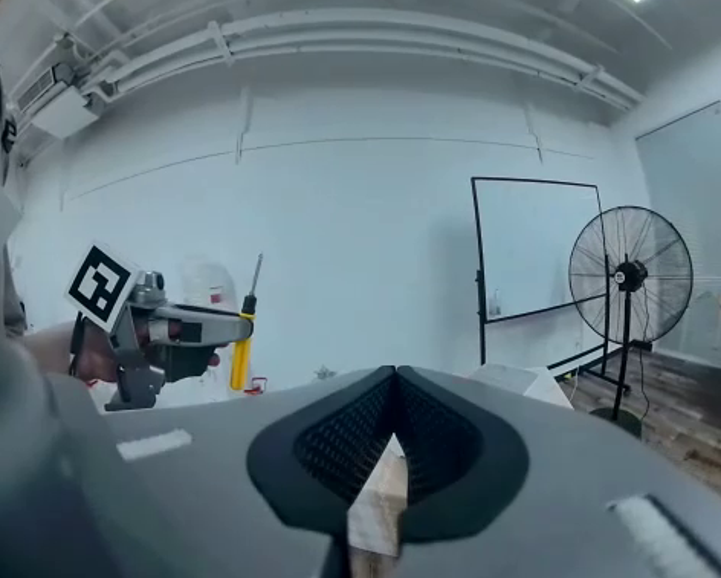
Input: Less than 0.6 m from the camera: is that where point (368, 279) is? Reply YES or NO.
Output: NO.
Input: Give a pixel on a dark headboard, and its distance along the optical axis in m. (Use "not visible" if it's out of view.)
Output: not visible
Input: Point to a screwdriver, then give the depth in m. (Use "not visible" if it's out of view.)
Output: (239, 367), 0.3 m
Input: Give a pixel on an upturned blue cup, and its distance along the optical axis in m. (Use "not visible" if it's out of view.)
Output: not visible
